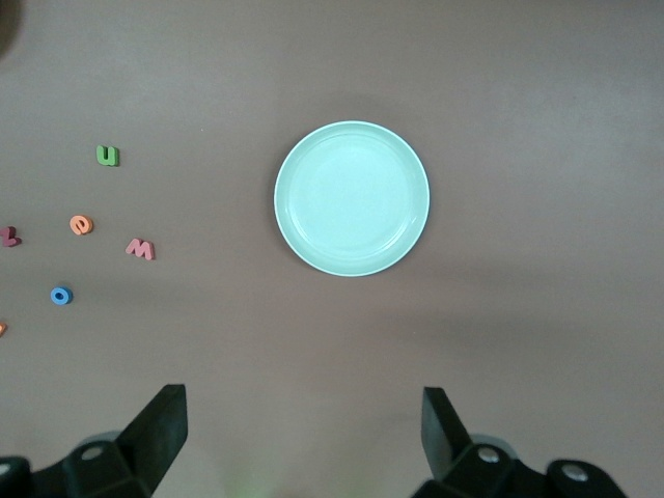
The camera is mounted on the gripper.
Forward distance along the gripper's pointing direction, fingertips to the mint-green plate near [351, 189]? 38.0 centimeters more.
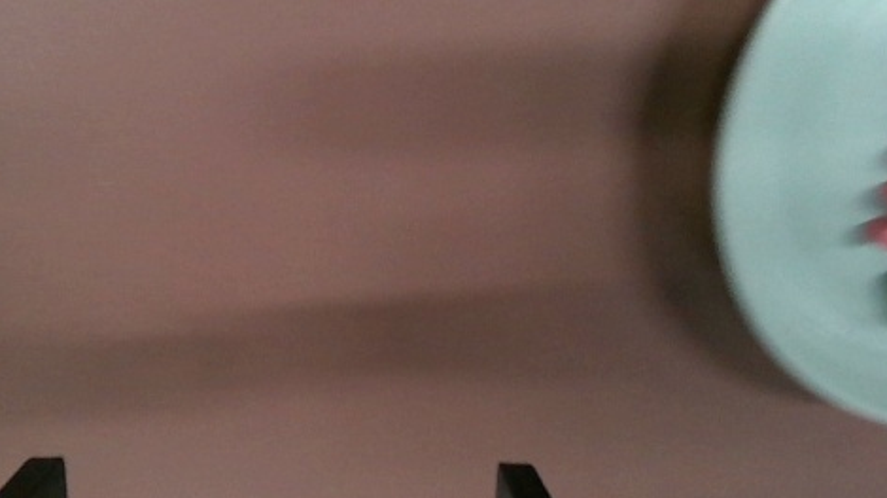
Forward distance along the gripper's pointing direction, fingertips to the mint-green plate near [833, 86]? 6.9 centimeters more.
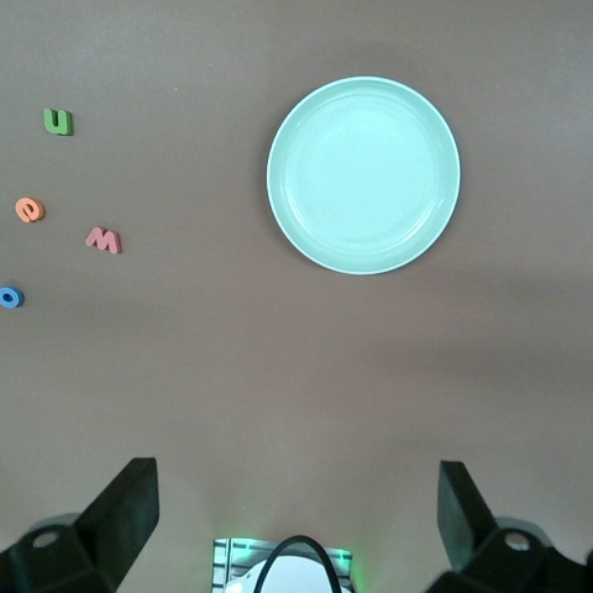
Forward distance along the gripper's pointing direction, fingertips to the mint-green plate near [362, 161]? 36.2 centimeters more.
